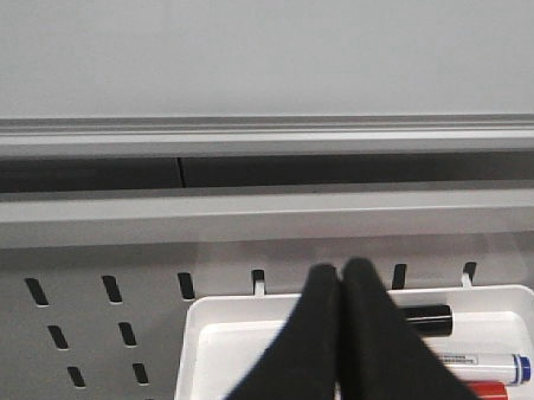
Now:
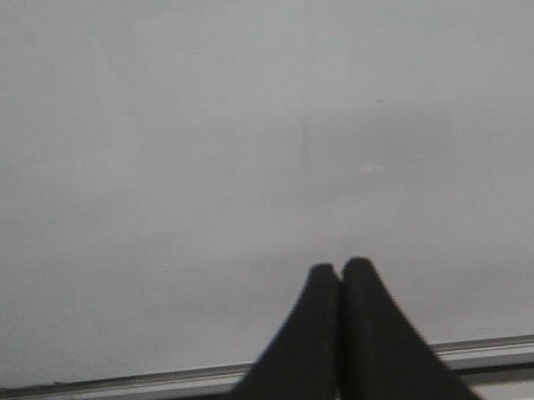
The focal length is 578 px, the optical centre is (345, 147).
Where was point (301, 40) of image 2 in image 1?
out of view
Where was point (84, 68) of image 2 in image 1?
out of view
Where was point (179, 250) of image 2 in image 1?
out of view
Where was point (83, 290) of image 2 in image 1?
out of view
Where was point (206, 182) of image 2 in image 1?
out of view
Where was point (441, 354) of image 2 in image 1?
[284, 131]
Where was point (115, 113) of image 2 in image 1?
out of view
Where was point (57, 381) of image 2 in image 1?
out of view
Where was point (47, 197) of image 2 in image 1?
out of view
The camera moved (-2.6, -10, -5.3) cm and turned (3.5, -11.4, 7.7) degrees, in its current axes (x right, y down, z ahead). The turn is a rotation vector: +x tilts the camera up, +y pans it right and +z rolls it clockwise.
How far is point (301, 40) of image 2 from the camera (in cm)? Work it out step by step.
In image 1: out of view, so can't triangulate
Depth ~ 21.2 cm
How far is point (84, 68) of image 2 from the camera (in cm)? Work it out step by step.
In image 1: out of view, so can't triangulate
Depth ~ 21.8 cm
